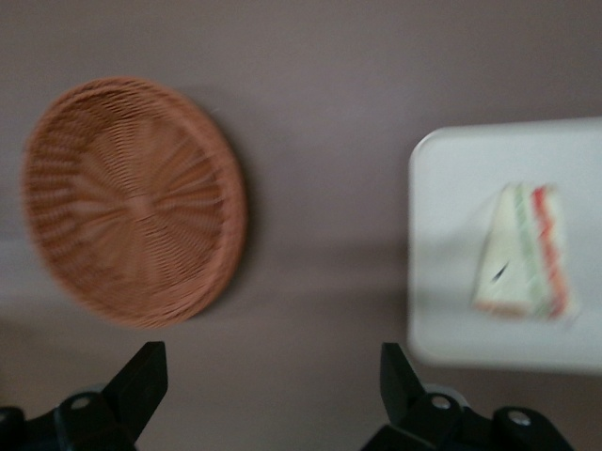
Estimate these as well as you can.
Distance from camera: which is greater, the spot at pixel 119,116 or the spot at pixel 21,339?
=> the spot at pixel 21,339
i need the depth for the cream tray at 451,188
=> roughly 39.9cm
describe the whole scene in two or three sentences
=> A round reddish-brown wicker basket sits empty on the left of a plain grayish surface. On the right is a white tray with rounded corners holding a wedge-shaped sandwich with green and red filling. Two black gripper fingers reach in from the bottom edge, and the image is a bit blurry.
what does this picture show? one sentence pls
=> A robot gripper's view of an empty woven basket and a white tray with a sandwich wedge on it, both on a grayish surface.
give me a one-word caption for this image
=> Sandwich
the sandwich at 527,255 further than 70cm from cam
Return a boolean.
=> false
